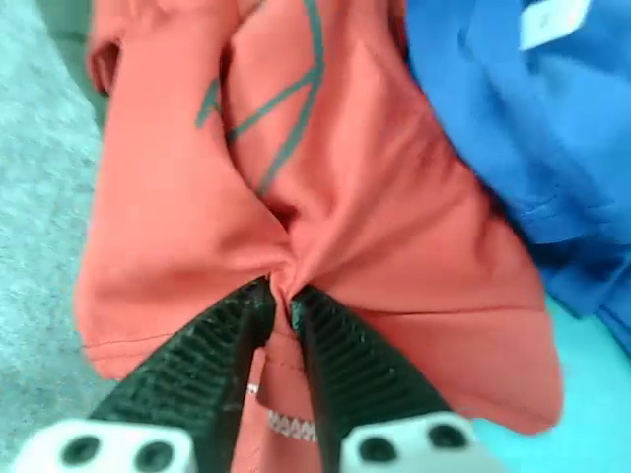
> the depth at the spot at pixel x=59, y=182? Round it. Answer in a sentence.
The camera depth at the spot at pixel x=59, y=182 is 0.24 metres.
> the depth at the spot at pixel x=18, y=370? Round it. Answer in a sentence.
The camera depth at the spot at pixel x=18, y=370 is 0.24 metres.
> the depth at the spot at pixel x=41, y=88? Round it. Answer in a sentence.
The camera depth at the spot at pixel x=41, y=88 is 0.25 metres.
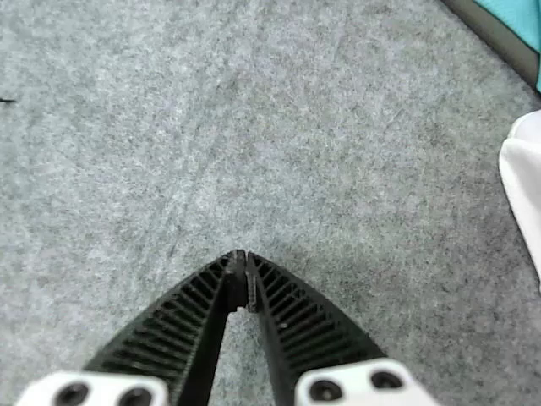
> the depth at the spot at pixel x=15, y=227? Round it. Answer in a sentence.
The camera depth at the spot at pixel x=15, y=227 is 0.14 metres.
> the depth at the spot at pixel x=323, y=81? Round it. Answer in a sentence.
The camera depth at the spot at pixel x=323, y=81 is 0.14 metres.
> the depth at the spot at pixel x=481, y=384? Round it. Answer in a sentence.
The camera depth at the spot at pixel x=481, y=384 is 0.12 metres.
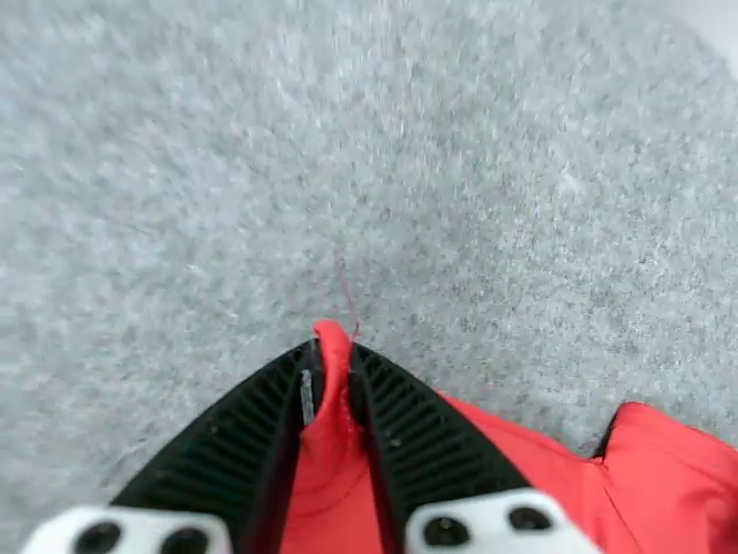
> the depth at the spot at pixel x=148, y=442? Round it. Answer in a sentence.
The camera depth at the spot at pixel x=148, y=442 is 0.17 metres.
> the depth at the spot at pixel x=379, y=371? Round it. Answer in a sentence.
The camera depth at the spot at pixel x=379, y=371 is 0.12 metres.
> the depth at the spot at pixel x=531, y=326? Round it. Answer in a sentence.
The camera depth at the spot at pixel x=531, y=326 is 0.22 metres.
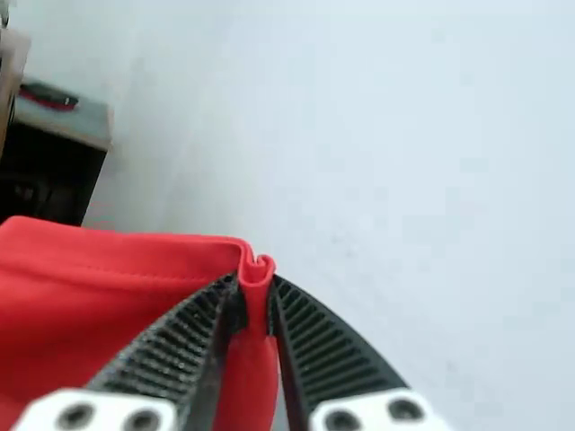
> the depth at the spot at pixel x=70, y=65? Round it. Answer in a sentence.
The camera depth at the spot at pixel x=70, y=65 is 1.35 metres.
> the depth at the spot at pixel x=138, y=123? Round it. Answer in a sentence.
The camera depth at the spot at pixel x=138, y=123 is 1.34 metres.
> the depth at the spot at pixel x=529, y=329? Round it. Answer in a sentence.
The camera depth at the spot at pixel x=529, y=329 is 0.42 metres.
